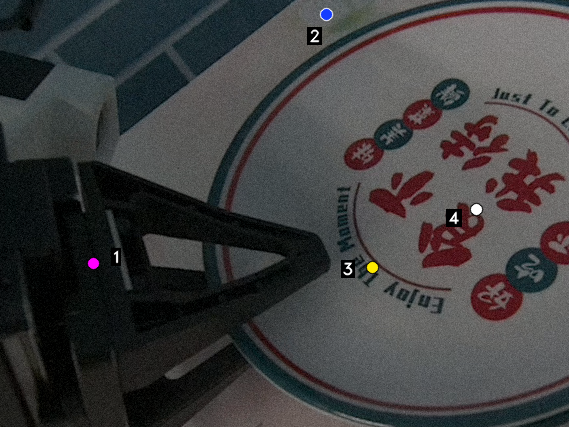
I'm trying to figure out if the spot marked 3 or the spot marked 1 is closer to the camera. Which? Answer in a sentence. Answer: In the depth comparison of the spot marked 3 and the spot marked 1, the closer one is the spot marked 1.
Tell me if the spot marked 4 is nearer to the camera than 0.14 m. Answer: no
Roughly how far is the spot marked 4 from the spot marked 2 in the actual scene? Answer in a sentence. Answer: Measured point to point, the spot marked 4 and the spot marked 2 are 0.207 m apart.
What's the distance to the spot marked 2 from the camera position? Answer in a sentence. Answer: The camera sees the spot marked 2 at a depth of 0.379 m.
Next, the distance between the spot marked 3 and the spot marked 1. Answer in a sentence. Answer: The spot marked 3 and the spot marked 1 are 0.106 m apart.
